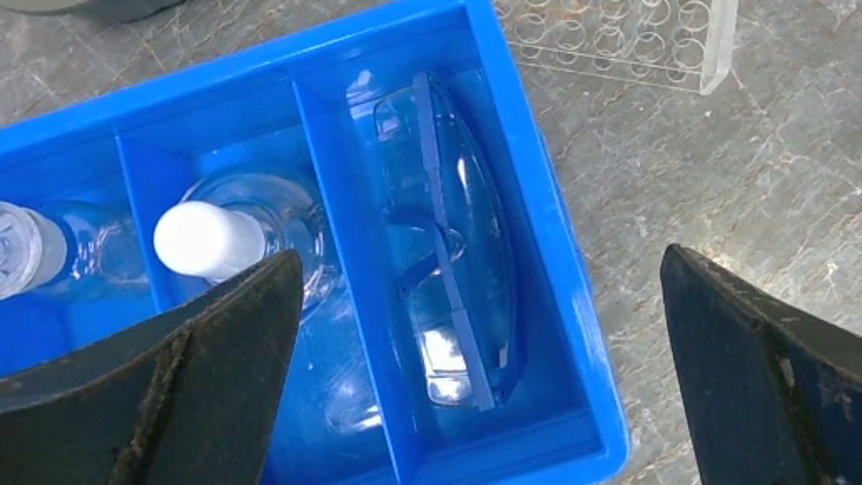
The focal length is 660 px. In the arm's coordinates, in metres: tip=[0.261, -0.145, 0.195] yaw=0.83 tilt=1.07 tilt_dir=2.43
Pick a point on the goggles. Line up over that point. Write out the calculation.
Goggles: pixel (446, 231)
Spot straight below the gripper: (510, 288)
Gap right in the image ≈ -0.028 m
Gap up in the image ≈ 0.026 m
Image right, in the arm's axes = (cos(yaw), sin(yaw)) = (cos(0.83), sin(0.83)) = (0.675, 0.738)
Image up, in the arm's axes = (-sin(yaw), cos(yaw)) = (-0.738, 0.675)
Move = gap right · image right + gap up · image up = -0.028 · (0.675, 0.738) + 0.026 · (-0.738, 0.675) = (-0.038, -0.003) m
New position = tip + move = (0.261, -0.145) + (-0.038, -0.003) = (0.223, -0.148) m
Distance to move = √((-0.038)² + (-0.003)²) = 0.038 m
Lined up already (within 0.02 m)? 0.038 ≥ 0.02, so no
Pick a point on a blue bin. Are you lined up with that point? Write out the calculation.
Blue bin: pixel (565, 331)
Spot straight below the gripper: (510, 288)
Gap right in the image ≈ 0.024 m
Gap up in the image ≈ -0.019 m
Image right, in the arm's axes = (cos(yaw), sin(yaw)) = (cos(0.83), sin(0.83)) = (0.675, 0.738)
Image up, in the arm's axes = (-sin(yaw), cos(yaw)) = (-0.738, 0.675)
Move = gap right · image right + gap up · image up = 0.024 · (0.675, 0.738) + (-0.019) · (-0.738, 0.675) = (0.030, 0.005) m
New position = tip + move = (0.261, -0.145) + (0.030, 0.005) = (0.291, -0.140) m
Distance to move = √(0.030² + 0.005²) = 0.030 m
Lined up (within 0.02 m)? 0.030 ≥ 0.02, so no
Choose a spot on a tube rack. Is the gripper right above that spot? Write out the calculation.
Tube rack: pixel (613, 15)
Spot straight below the gripper: (510, 288)
Gap right in the image ≈ 0.056 m
Gap up in the image ≈ 0.140 m
Image right, in the arm's axes = (cos(yaw), sin(yaw)) = (cos(0.83), sin(0.83)) = (0.675, 0.738)
Image up, in the arm's axes = (-sin(yaw), cos(yaw)) = (-0.738, 0.675)
Move = gap right · image right + gap up · image up = 0.056 · (0.675, 0.738) + 0.140 · (-0.738, 0.675) = (-0.066, 0.136) m
New position = tip + move = (0.261, -0.145) + (-0.066, 0.136) = (0.195, -0.009) m
Distance to move = √((-0.066)² + 0.136²) = 0.151 m
Lined up (within 0.02 m)? 0.151 ≥ 0.02, so no
